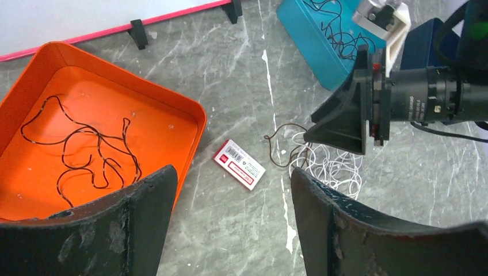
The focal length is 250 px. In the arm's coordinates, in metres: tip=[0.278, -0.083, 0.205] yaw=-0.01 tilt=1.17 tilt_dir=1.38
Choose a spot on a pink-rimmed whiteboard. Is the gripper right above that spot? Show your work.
Pink-rimmed whiteboard: pixel (38, 22)
Spot straight below the gripper: (179, 186)
Error right in the picture ≈ -0.172 m
Error up in the picture ≈ 0.168 m
Picture right, in the arm's axes = (cos(yaw), sin(yaw)) = (cos(-0.01), sin(-0.01)) = (1.000, -0.010)
Picture up, in the arm's axes = (-sin(yaw), cos(yaw)) = (0.010, 1.000)
Move = error right · picture right + error up · picture up = -0.172 · (1.000, -0.010) + 0.168 · (0.010, 1.000) = (-0.170, 0.170) m
Target = tip + move = (0.278, -0.083) + (-0.170, 0.170) = (0.108, 0.087) m
Distance to move = √((-0.170)² + 0.170²) = 0.240 m
Lined up (within 0.02 m)? 0.240 ≥ 0.02, so no
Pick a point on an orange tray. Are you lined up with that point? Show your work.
Orange tray: pixel (104, 94)
Spot straight below the gripper: (179, 186)
Error right in the picture ≈ -0.103 m
Error up in the picture ≈ 0.110 m
Picture right, in the arm's axes = (cos(yaw), sin(yaw)) = (cos(-0.01), sin(-0.01)) = (1.000, -0.010)
Picture up, in the arm's axes = (-sin(yaw), cos(yaw)) = (0.010, 1.000)
Move = error right · picture right + error up · picture up = -0.103 · (1.000, -0.010) + 0.110 · (0.010, 1.000) = (-0.102, 0.111) m
Target = tip + move = (0.278, -0.083) + (-0.102, 0.111) = (0.176, 0.028) m
Distance to move = √((-0.102)² + 0.111²) = 0.151 m
Lined up (within 0.02 m)? 0.151 ≥ 0.02, so no
